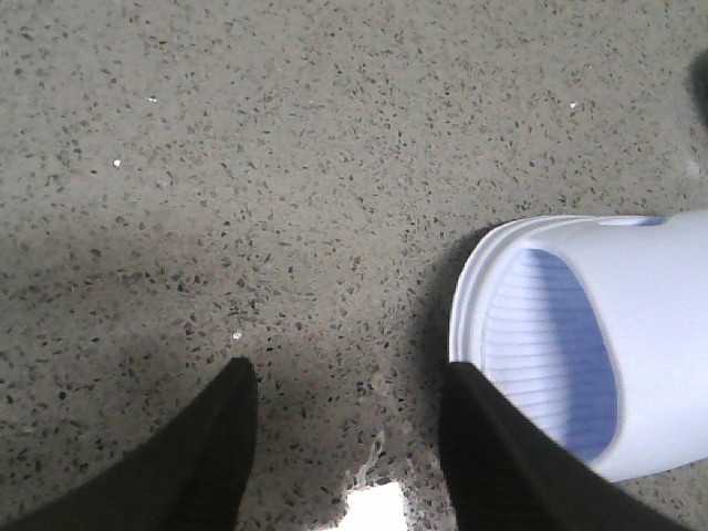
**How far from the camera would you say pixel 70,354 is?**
Maybe 167 mm.

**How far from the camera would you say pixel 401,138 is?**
Maybe 227 mm.

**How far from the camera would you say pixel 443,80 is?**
Maybe 243 mm.

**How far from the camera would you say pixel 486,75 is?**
Maybe 251 mm.

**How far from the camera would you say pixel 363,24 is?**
Maybe 238 mm.

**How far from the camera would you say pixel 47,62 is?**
Maybe 191 mm.

